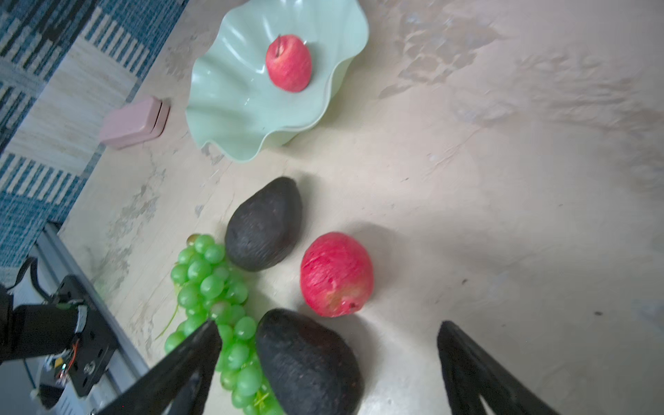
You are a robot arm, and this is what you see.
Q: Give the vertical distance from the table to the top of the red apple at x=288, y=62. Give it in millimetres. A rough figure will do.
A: 52 millimetres
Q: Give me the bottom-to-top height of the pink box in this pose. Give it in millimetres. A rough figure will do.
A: 31 millimetres
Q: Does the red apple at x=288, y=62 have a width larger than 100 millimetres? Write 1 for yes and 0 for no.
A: 0
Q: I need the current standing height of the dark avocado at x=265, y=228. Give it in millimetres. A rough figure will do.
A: 57 millimetres
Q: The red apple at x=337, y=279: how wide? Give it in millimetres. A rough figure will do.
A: 53 millimetres
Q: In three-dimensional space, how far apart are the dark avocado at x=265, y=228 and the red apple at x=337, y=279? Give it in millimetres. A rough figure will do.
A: 79 millimetres
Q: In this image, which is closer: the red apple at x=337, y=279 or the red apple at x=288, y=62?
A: the red apple at x=337, y=279
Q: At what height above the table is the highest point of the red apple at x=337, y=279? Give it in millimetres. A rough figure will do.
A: 56 millimetres
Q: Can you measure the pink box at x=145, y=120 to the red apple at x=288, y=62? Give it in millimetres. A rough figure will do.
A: 304 millimetres
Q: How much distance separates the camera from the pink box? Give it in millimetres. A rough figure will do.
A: 399 millimetres
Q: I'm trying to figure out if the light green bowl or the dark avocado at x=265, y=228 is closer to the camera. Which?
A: the dark avocado
